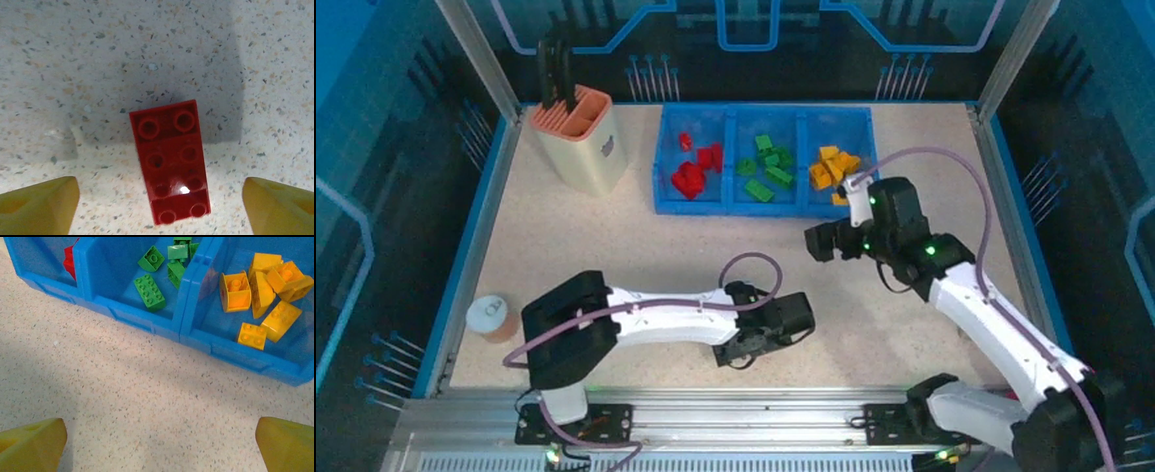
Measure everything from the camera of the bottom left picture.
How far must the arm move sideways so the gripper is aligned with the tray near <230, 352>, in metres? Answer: About 0.09 m right.
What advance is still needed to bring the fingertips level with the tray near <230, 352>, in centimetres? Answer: 14 cm more.
